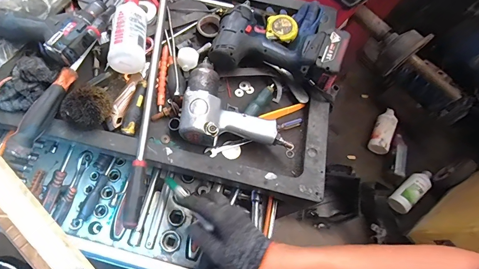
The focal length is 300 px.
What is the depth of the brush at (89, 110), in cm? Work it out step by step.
Edges: (60, 107), (112, 107)
Real size across the line of sight ≈ 9.6 cm
Size in the image = 112 - 60 = 52 px
Distance = focal length · real size / size in the image = 300 · 9.6 / 52 = 55.4 cm
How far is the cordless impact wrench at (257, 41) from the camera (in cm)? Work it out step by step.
Edges: (214, 38), (349, 38)
Real size across the line of sight ≈ 28.1 cm
Size in the image = 349 - 214 = 135 px
Distance = focal length · real size / size in the image = 300 · 28.1 / 135 = 62.4 cm
